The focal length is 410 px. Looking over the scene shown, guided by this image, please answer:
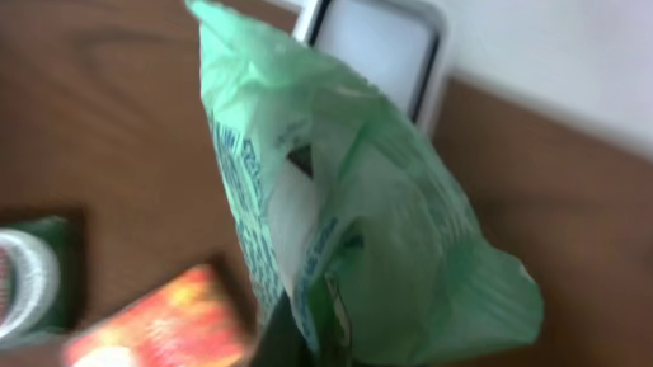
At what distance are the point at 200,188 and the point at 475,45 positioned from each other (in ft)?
0.741

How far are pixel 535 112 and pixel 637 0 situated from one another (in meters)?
0.098

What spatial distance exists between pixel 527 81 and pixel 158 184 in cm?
28.5

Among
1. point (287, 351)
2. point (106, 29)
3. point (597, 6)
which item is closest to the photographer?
point (287, 351)

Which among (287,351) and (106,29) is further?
(106,29)

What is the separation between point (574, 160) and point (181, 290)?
0.985ft

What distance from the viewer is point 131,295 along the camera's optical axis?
23.9 cm

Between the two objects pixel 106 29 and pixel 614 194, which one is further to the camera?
pixel 614 194

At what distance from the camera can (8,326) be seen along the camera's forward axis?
20.1 cm

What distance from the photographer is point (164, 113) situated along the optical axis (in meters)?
0.281

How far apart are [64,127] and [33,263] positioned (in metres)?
0.097

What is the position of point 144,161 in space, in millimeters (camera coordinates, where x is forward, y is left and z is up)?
(267, 119, 14)

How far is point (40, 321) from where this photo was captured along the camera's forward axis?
0.204m

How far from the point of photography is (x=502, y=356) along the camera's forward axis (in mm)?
262

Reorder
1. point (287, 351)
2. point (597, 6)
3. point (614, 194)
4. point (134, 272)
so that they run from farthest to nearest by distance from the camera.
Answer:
point (614, 194), point (597, 6), point (134, 272), point (287, 351)

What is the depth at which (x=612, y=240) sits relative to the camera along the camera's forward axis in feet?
0.996

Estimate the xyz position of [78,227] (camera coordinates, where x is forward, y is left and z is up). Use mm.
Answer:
(247, 150, -27)

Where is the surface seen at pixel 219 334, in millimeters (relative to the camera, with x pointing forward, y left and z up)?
(210, 54, -76)

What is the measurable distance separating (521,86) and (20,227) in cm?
35.5

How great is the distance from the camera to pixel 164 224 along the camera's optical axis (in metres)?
0.256

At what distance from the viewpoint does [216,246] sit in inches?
10.08

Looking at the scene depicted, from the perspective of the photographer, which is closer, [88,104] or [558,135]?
[88,104]

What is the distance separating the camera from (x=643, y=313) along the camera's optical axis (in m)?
0.288
